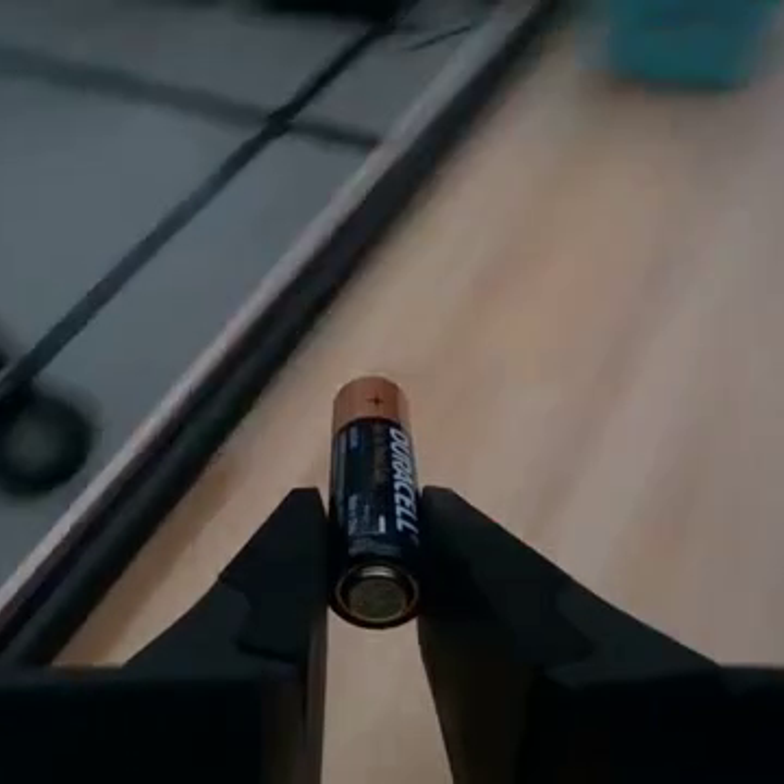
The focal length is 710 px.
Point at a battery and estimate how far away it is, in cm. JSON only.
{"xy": [375, 543], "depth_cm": 9.0}
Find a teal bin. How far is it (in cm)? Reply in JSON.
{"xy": [680, 42], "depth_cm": 37.0}
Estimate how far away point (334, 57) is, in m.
2.125
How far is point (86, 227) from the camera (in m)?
1.830
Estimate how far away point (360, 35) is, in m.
2.179
